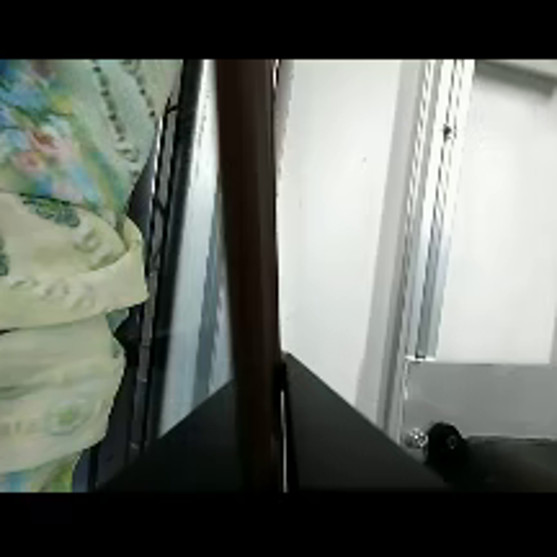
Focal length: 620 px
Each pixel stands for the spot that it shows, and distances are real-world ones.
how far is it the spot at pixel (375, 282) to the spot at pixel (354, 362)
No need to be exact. around 0.04 metres
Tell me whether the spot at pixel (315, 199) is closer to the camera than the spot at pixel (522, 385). yep
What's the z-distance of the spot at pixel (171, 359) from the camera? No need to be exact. around 0.29 metres
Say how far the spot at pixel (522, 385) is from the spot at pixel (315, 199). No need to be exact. around 0.17 metres
